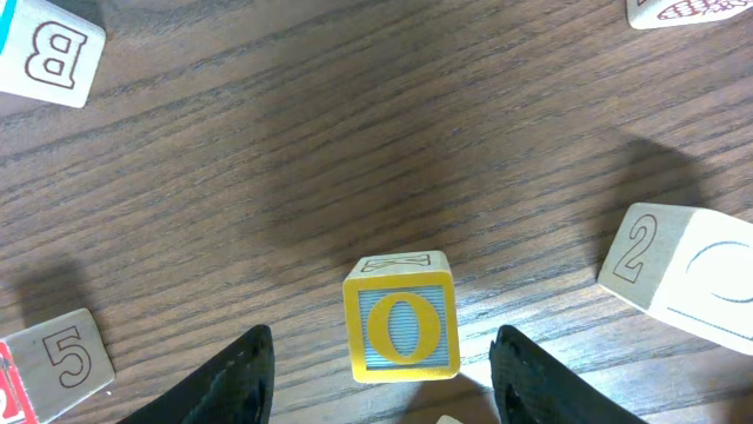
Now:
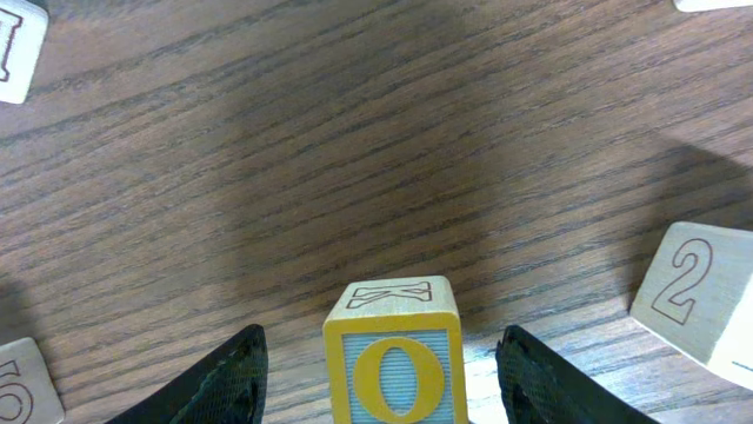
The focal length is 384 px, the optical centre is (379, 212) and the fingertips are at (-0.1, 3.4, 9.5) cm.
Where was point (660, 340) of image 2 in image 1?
[621, 301]
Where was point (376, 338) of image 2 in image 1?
[386, 293]
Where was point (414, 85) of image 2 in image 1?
[415, 90]
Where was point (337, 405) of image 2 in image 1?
[353, 351]
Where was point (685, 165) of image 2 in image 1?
[640, 156]
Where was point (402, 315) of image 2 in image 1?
[407, 274]
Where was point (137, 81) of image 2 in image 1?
[180, 88]
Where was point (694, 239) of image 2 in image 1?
[645, 215]
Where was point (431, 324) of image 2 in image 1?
[429, 281]
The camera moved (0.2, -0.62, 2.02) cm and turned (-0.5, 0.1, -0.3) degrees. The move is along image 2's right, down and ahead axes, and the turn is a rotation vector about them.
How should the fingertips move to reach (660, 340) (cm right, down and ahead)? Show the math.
Match in image 1: (621, 301)
Lens distortion: small
With the camera's turn undone = (621, 301) rotated by (0.5, -0.1, 0.3) degrees = (619, 299)
Parallax in x = 619 - 660 = -41 px
Pixels from centre = 619 - 379 = 240 px
Depth = (focal length * move right - pixels from centre * move ahead) / parallax = (384 * 0.2 - 240 * 2.02) / (-41) = (76.8 - 484.8) / (-41) = -408 / (-41) = 10.0 cm
Right of the camera = (x - centre x) * depth / focal length = (660 - 379) * 10.0 / 384 = 7.3 cm
Down from the camera = (y - centre y) * depth / focal length = (340 - 212) * 10.0 / 384 = 3.3 cm
Offset = (right, down, depth) - fingertips = (7.3, 3.3, 10.0) - (-0.1, 3.4, 9.5) = (7.4, -0.1, 0.5) cm
Between the fingers? no
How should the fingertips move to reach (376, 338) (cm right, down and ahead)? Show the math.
Match in image 1: (386, 293)
Lens distortion: small
With the camera's turn undone = (386, 293) rotated by (0.5, -0.1, 0.3) degrees = (385, 290)
Parallax in y = 290 - 338 = -48 px
Pixels from centre = 290 - 212 = 78 px
Depth = (focal length * move down - pixels from centre * move ahead) / parallax = (384 * (-0.62) - 78 * 2.02) / (-48) = (-238.08 - 157.56) / (-48) = -395.64 / (-48) = 8.2 cm
Right of the camera = (x - centre x) * depth / focal length = (376 - 379) * 8.2 / 384 = -0.1 cm
Down from the camera = (y - centre y) * depth / focal length = (338 - 212) * 8.2 / 384 = 2.7 cm
Offset = (right, down, depth) - fingertips = (-0.1, 2.7, 8.2) - (-0.1, 3.4, 9.5) = (0.0, -0.7, -1.3) cm
Between the fingers? maybe
